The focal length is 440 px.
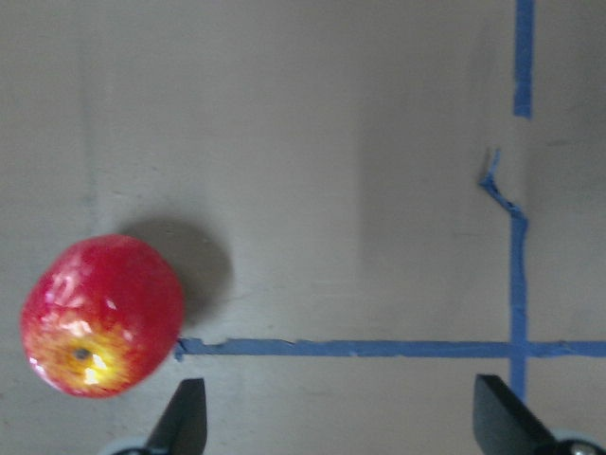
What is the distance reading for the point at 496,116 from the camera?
0.245m

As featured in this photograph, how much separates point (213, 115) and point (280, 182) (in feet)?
0.181

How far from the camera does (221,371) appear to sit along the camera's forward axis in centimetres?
27.3

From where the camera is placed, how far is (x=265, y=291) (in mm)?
265

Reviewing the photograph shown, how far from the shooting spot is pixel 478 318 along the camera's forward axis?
259 millimetres

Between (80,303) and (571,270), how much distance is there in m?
0.265

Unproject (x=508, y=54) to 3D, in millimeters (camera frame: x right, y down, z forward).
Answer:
(110, -94, 241)

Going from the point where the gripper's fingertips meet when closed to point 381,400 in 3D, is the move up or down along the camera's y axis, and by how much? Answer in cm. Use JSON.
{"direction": "down", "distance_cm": 4.8}

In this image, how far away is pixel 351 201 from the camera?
256mm

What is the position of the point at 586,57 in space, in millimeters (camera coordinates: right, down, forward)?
(152, -92, 239)

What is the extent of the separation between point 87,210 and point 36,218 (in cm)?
3.3

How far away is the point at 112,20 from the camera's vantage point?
252 millimetres

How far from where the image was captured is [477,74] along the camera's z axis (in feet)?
0.798

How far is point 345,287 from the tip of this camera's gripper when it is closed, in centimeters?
10.5

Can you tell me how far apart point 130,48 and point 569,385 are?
0.326 meters

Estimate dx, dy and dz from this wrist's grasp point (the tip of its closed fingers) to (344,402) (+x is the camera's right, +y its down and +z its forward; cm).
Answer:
(1.1, 5.0, 11.0)

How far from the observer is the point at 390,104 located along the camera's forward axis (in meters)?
0.248

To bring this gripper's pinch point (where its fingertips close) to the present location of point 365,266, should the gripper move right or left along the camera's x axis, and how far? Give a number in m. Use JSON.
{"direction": "right", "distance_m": 0.023}

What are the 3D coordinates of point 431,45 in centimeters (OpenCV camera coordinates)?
(6.8, -10.0, 24.3)

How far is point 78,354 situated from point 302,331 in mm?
121

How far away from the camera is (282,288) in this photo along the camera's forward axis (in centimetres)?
26.4

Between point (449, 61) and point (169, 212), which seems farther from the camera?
point (169, 212)

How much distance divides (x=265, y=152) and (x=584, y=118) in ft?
0.590

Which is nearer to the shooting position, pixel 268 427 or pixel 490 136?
pixel 490 136
